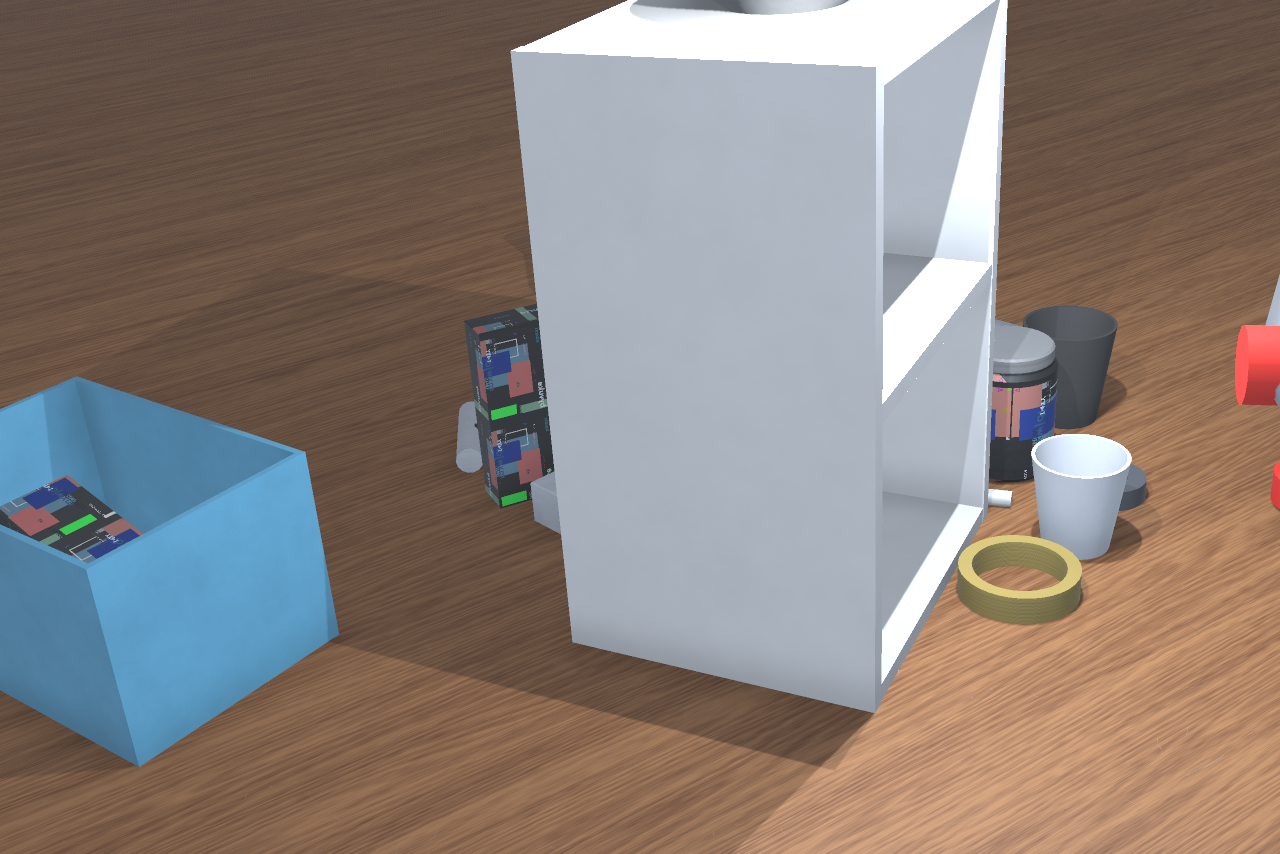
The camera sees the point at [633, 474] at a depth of 1.11 metres.
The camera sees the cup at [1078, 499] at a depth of 1.24 metres.
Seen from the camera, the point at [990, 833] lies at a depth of 0.99 metres.
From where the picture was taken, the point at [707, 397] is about 1.05 metres away.
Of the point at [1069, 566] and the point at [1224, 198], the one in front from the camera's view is the point at [1069, 566].
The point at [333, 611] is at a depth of 1.24 metres.
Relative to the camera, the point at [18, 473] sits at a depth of 1.31 metres.
